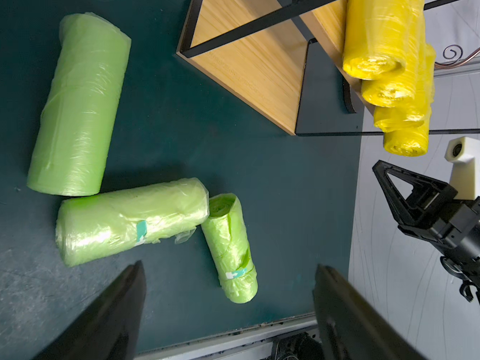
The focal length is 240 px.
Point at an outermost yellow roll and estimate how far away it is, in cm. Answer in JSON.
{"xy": [378, 14], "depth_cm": 19.9}
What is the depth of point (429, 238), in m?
0.284
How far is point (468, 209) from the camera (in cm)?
27.3
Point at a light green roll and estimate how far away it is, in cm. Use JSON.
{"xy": [105, 223], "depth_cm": 20.0}
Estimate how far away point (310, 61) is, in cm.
53.8
